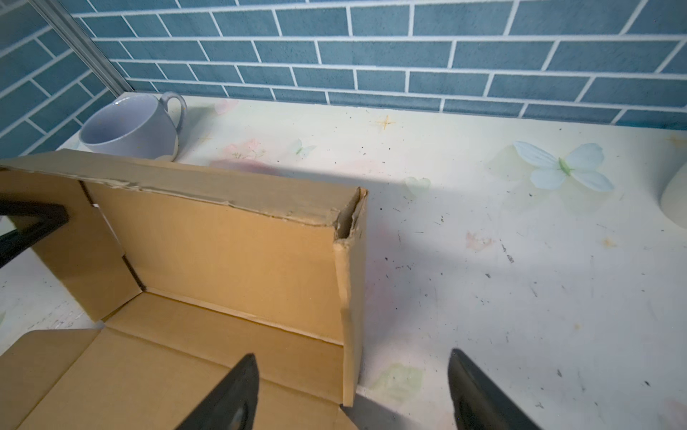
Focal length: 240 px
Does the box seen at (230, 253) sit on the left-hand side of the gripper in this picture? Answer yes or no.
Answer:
yes
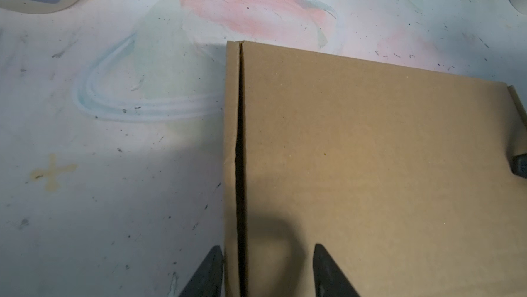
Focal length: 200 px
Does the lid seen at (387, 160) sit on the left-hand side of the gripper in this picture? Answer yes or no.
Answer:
no
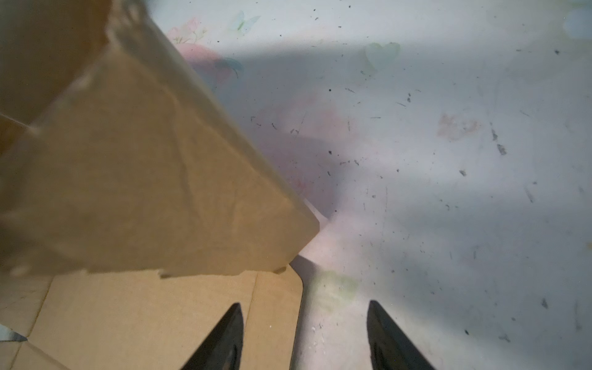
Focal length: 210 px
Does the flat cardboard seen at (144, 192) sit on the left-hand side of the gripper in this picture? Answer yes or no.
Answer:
yes
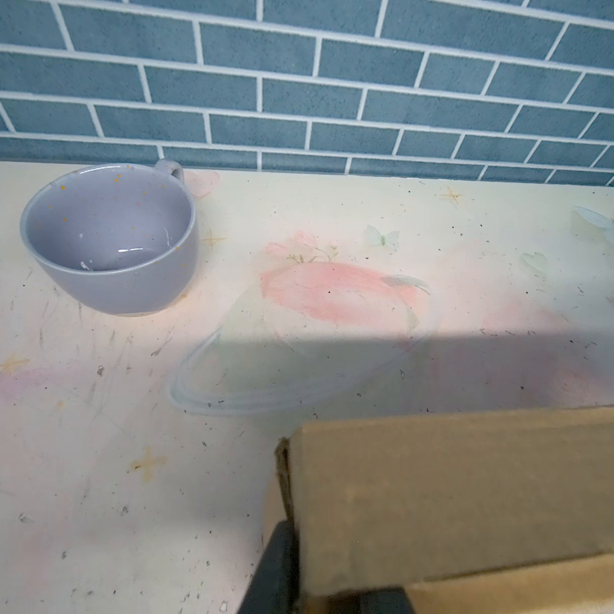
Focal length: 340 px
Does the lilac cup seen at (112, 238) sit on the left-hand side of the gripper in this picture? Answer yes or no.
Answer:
yes
